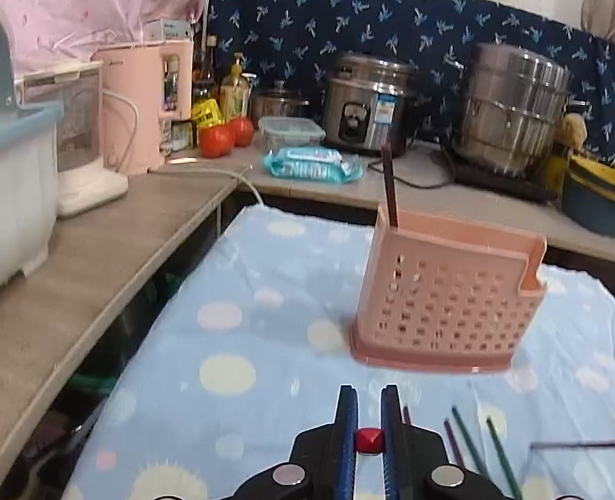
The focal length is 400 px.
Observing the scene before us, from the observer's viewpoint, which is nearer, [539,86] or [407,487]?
[407,487]

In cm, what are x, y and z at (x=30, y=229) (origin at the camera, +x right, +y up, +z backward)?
(-30.5, 3.1, -36.6)

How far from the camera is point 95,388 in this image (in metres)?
0.531

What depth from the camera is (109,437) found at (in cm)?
28.5

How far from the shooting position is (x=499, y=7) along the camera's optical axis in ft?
3.283

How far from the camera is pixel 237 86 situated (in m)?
1.105

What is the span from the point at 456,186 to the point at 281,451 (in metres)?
0.797

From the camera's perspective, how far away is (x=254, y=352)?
1.282 feet

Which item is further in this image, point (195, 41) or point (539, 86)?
point (195, 41)

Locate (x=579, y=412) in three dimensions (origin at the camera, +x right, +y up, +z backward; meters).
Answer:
(0.291, -0.172, -0.337)

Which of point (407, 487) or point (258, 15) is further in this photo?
point (258, 15)

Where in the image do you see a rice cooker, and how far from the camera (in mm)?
[367, 104], 962 mm

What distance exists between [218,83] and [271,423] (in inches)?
41.16

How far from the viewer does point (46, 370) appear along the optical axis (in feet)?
0.920

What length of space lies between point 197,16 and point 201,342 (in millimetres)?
1213

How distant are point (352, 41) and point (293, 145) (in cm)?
51.3

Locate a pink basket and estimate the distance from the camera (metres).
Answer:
(447, 298), 0.353 metres

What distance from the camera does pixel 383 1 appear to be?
107.3cm

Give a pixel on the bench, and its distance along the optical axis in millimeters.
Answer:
(60,312), 348 millimeters

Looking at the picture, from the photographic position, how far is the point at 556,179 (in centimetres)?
98.6
